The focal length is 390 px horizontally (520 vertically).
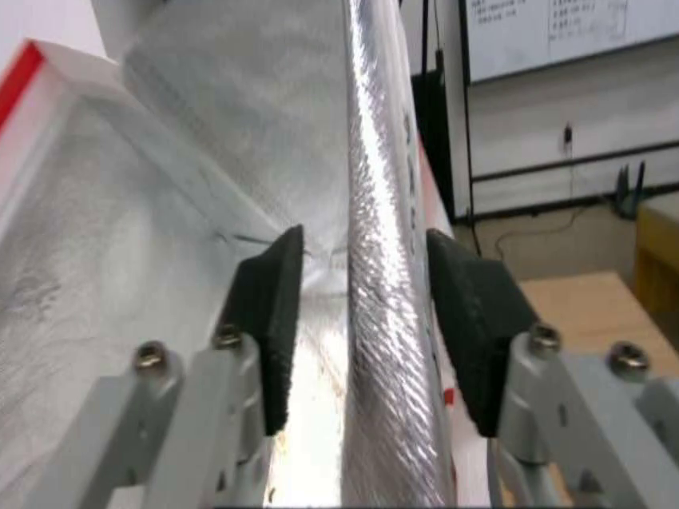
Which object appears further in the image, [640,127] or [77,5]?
[640,127]

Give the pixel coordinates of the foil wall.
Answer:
(378,194)

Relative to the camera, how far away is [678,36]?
2.003m

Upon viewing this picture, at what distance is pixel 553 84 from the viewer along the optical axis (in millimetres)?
2402

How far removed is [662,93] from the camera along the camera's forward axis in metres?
2.325

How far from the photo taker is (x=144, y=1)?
824 mm

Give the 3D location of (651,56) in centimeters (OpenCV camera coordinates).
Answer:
(183.5, -87.6, 227.3)

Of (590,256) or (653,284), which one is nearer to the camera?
(653,284)

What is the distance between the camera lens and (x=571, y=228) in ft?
7.974

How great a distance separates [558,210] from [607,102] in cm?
56.5

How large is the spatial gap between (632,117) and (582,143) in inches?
11.17

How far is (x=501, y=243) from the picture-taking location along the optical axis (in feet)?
8.081

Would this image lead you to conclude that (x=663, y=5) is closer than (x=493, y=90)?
Yes

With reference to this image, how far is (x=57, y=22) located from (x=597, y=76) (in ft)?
8.926

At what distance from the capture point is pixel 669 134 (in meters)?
2.389

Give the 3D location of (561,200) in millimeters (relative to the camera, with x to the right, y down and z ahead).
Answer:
(1479, -268, 2584)

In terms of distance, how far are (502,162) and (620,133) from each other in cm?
70.1

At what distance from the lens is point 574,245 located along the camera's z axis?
226.2 cm
